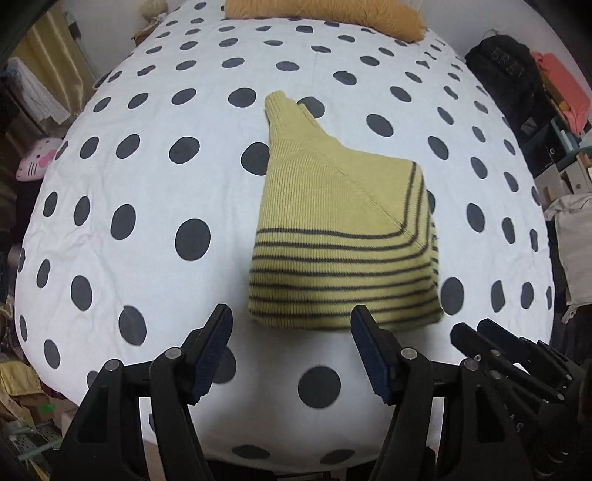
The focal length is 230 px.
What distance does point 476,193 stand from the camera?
1.252ft

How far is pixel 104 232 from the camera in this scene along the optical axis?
0.929 ft

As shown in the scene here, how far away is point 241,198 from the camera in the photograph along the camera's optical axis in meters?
0.32

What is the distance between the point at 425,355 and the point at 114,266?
1.645 feet

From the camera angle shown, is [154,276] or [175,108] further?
[175,108]

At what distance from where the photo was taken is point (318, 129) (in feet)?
1.18

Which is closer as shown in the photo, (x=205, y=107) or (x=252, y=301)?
(x=252, y=301)

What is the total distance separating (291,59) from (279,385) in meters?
0.70

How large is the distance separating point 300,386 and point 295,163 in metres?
0.30

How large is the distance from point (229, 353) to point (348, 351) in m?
0.16

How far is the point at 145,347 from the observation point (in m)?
0.25

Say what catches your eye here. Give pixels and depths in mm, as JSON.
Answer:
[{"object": "ribbed striped sweater", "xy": [333, 236], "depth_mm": 262}, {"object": "dotted bedspread", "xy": [148, 229], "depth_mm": 294}]

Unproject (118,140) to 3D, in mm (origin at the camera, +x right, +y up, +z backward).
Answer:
(-359, 222, -333)

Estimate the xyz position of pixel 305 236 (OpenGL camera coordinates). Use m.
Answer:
(0.016, 0.012, -0.259)

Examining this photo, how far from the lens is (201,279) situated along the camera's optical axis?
0.29 m

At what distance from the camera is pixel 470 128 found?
0.46 metres

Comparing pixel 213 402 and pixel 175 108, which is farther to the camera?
pixel 175 108

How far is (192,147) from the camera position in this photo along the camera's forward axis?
0.34m
